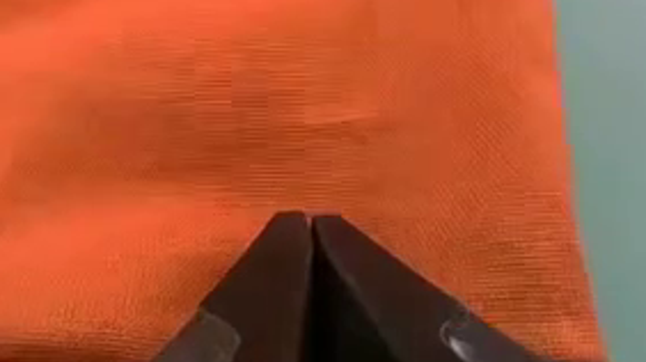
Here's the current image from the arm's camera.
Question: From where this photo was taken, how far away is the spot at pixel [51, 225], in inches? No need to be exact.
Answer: 5in.

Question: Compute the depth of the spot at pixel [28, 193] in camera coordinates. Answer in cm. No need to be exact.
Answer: 14cm.

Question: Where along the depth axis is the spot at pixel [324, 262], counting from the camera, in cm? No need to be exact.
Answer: 9cm.

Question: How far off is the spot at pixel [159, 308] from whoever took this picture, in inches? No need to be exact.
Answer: 5in.

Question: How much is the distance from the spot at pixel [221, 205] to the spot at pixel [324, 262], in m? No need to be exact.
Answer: 0.05m.

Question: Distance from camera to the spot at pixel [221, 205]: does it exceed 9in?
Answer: No.

